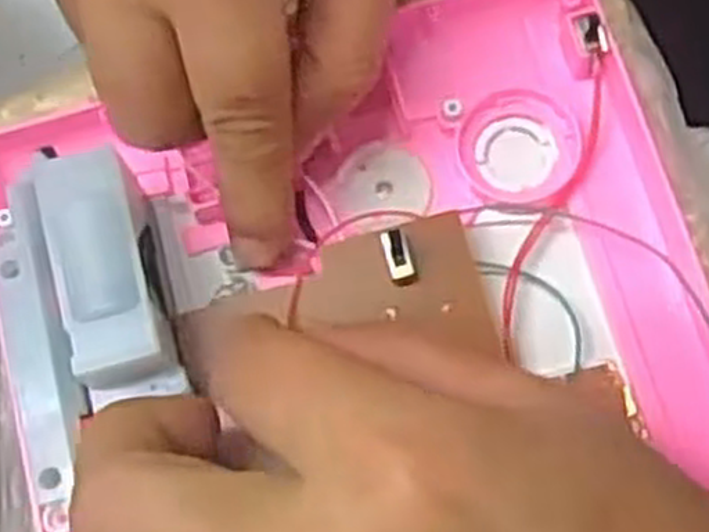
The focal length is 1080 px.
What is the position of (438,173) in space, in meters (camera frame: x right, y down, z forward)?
(0.021, -0.023, 0.275)

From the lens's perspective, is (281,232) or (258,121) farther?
(281,232)

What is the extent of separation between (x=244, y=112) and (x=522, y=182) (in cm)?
8.2

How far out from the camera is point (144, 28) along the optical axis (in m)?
0.218

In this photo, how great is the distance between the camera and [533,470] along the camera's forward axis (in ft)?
0.607

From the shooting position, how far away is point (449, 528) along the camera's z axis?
0.177m

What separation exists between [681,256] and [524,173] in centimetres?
4.4

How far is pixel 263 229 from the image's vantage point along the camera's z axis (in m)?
0.255

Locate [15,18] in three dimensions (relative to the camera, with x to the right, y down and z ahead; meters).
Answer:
(-0.102, -0.075, 0.326)

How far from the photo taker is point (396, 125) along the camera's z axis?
0.278m

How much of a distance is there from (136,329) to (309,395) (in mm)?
53

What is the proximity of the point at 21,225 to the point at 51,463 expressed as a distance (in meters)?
0.057

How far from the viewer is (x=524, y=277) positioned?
0.880 ft

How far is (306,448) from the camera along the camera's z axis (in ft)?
0.613

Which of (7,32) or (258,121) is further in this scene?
(7,32)

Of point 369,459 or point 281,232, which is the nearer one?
point 369,459

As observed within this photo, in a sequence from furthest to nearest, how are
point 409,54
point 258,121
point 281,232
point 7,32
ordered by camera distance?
point 7,32, point 409,54, point 281,232, point 258,121

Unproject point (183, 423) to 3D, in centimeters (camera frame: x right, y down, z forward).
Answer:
(-3.4, 3.1, 21.4)

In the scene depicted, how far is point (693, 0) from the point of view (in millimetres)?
434

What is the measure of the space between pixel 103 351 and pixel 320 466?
6.7 centimetres

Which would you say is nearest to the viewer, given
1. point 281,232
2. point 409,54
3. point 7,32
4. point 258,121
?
point 258,121

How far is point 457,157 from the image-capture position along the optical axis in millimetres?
276

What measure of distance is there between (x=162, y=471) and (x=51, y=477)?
58mm
